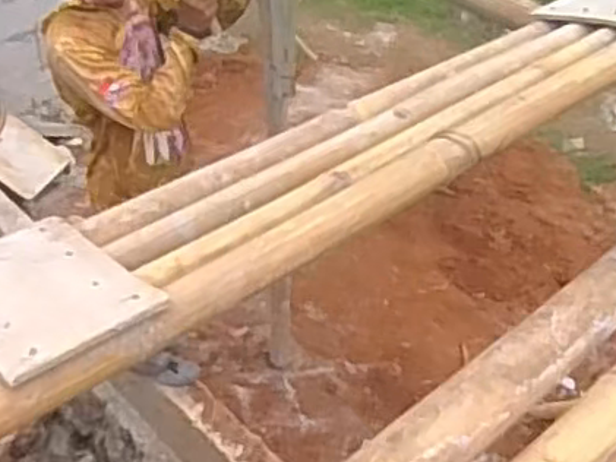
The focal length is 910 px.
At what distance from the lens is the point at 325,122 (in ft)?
4.199

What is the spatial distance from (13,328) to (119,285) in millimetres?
111

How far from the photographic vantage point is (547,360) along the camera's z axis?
2.686 ft

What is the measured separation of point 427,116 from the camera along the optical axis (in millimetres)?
1264

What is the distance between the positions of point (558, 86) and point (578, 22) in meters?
0.279

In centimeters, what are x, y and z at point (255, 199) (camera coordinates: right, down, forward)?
(-6.6, -4.0, 113.3)

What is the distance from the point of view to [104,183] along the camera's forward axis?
2.523 meters

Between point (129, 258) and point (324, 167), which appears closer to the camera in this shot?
point (129, 258)

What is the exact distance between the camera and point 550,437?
77.4cm

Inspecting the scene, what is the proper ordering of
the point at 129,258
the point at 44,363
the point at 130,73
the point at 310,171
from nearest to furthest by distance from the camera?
the point at 44,363, the point at 129,258, the point at 310,171, the point at 130,73

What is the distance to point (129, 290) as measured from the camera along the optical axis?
3.101ft

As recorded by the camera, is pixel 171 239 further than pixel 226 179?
No

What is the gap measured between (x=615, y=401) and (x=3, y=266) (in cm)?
65.9

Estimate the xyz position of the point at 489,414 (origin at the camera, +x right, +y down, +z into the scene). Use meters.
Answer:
(0.148, 0.149, 0.762)

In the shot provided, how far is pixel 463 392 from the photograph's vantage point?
2.548ft

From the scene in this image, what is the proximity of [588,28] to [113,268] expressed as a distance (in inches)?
35.81

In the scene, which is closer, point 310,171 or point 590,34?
point 310,171

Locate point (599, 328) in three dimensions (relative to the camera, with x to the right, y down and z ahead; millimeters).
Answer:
(274, 90, 869)

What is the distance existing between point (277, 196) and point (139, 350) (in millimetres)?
299

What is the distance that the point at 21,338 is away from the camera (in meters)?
0.903

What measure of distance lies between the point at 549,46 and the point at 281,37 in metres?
1.039

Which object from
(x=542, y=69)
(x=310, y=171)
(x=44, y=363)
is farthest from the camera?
(x=542, y=69)

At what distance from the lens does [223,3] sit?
7.813ft
